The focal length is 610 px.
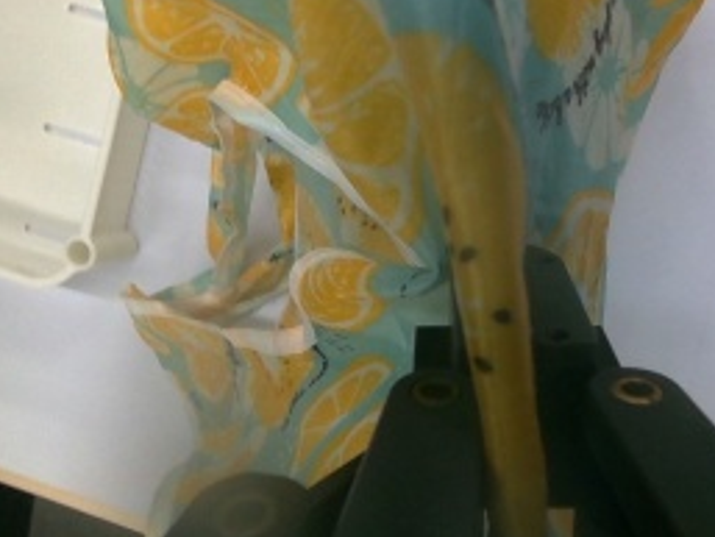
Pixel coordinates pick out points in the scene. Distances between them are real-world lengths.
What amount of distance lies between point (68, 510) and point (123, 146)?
328 millimetres

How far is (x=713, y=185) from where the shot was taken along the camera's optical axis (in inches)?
10.52

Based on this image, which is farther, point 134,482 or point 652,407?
point 134,482

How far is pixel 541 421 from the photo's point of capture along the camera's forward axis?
77 millimetres

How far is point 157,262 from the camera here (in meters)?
0.34

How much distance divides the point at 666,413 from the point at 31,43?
366 millimetres

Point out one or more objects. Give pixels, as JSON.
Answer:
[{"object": "cloth", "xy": [418, 93]}]

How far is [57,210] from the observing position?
1.139 ft

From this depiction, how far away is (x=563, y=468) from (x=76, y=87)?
13.07 inches

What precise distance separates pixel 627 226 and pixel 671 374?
77mm

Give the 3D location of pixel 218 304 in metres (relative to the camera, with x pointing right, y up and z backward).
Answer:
(-0.069, -0.018, -0.323)

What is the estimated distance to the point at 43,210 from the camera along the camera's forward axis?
0.35m

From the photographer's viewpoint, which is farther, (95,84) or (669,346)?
(95,84)

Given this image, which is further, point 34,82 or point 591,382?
point 34,82

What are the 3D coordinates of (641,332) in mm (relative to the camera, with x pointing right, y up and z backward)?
(140, -32, -282)

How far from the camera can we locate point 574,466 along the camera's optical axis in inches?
3.00

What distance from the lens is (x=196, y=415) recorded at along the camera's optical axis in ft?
1.12

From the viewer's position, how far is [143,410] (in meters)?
0.35
